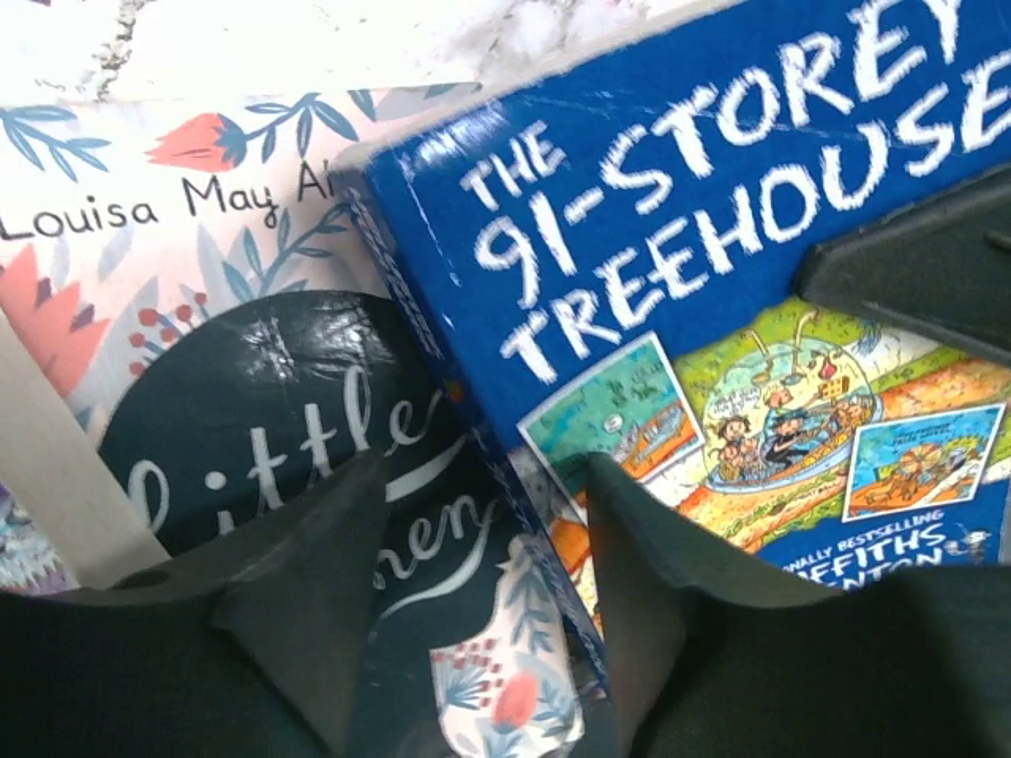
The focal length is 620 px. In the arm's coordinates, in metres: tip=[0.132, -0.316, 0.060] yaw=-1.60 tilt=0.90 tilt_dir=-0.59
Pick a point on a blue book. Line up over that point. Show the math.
Blue book: pixel (711, 206)
Where the gripper would land: (482, 465)
Error right in the picture ~ 0.028 m
Error up in the picture ~ 0.058 m
Picture right, in the arm's axes = (cos(yaw), sin(yaw)) = (cos(-1.60), sin(-1.60)) = (-0.029, -1.000)
Picture up, in the arm's axes = (-sin(yaw), cos(yaw)) = (1.000, -0.029)
Move = error right * picture right + error up * picture up = 0.028 * (-0.029, -1.000) + 0.058 * (1.000, -0.029) = (0.057, -0.030) m
New position = tip + move = (0.132, -0.316) + (0.057, -0.030) = (0.189, -0.346) m
Distance to move = sqrt(0.057**2 + (-0.030)**2) = 0.064 m
Already lined up (within 0.02 m)? 0.064 >= 0.02, so no
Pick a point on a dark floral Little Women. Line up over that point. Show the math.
Dark floral Little Women: pixel (269, 427)
Where the gripper would land: (482, 465)
Error right in the picture ~ -0.045 m
Error up in the picture ~ 0.012 m
Picture right, in the arm's axes = (cos(yaw), sin(yaw)) = (cos(-1.60), sin(-1.60)) = (-0.029, -1.000)
Picture up, in the arm's axes = (-sin(yaw), cos(yaw)) = (1.000, -0.029)
Move = error right * picture right + error up * picture up = -0.045 * (-0.029, -1.000) + 0.012 * (1.000, -0.029) = (0.013, 0.045) m
New position = tip + move = (0.132, -0.316) + (0.013, 0.045) = (0.145, -0.271) m
Distance to move = sqrt(0.013**2 + 0.045**2) = 0.047 m
Already lined up (within 0.02 m)? 0.047 >= 0.02, so no
